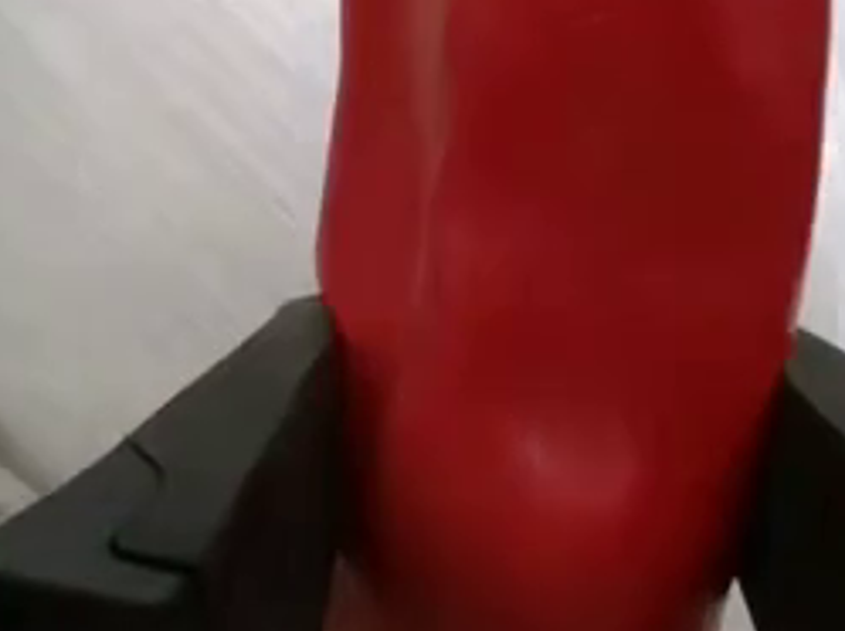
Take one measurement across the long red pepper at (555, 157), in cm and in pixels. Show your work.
True size: about 3.8 cm
Opposite edges: (329, 142), (820, 176)
Size in pixels = sqrt((820 - 329)^2 + (176 - 142)^2) = 492 px
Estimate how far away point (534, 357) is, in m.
0.080
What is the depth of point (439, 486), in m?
0.083
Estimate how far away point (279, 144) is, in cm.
21.7
